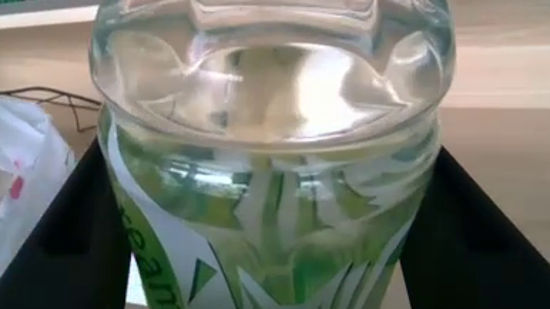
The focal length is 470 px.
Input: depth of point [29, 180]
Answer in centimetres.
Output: Roughly 39 cm.
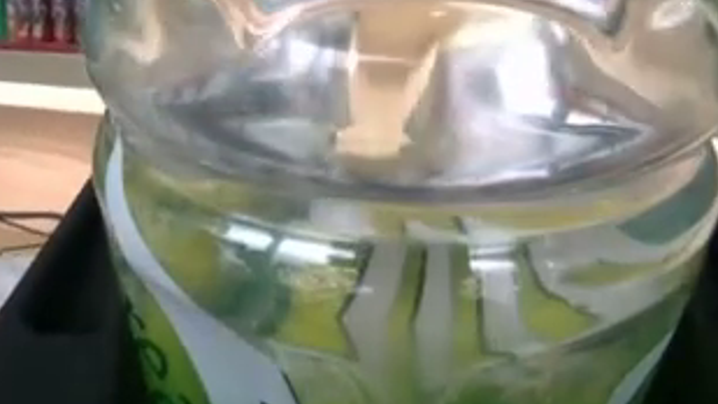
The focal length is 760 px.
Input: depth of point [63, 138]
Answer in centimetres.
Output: Roughly 70 cm.
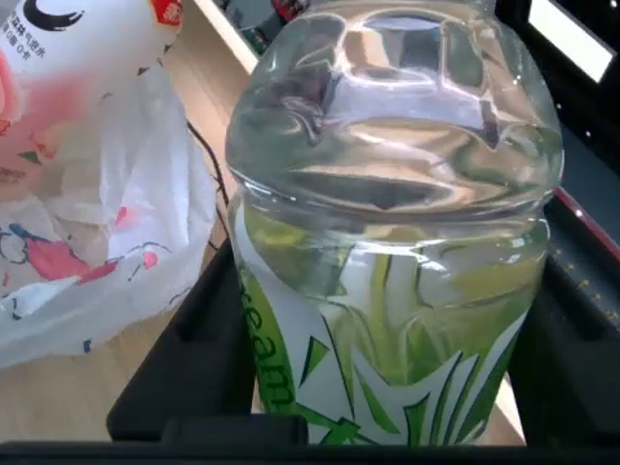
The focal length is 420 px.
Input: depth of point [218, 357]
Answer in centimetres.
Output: Roughly 8 cm.
